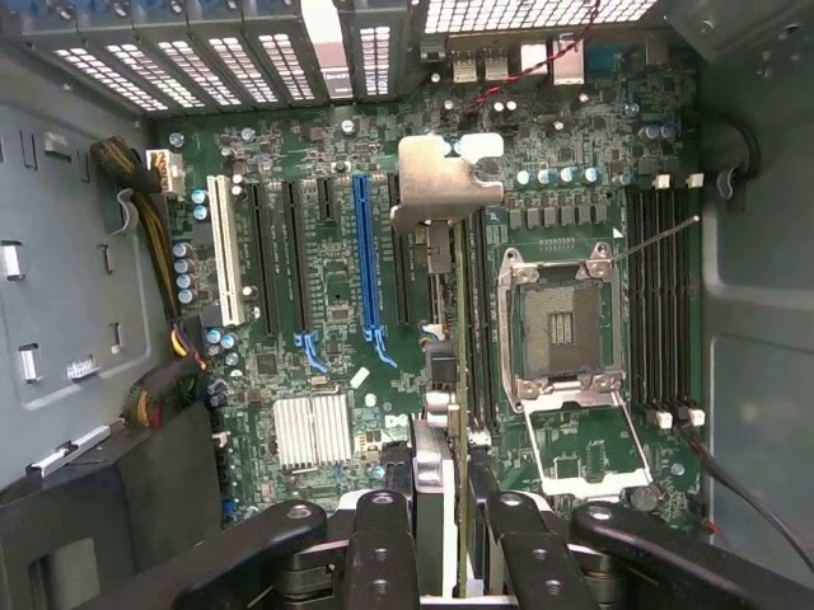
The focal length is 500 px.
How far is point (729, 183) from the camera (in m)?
0.282
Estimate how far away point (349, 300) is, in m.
0.303
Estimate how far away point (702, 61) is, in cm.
29.3
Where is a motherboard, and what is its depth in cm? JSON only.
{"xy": [326, 305], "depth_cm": 30.3}
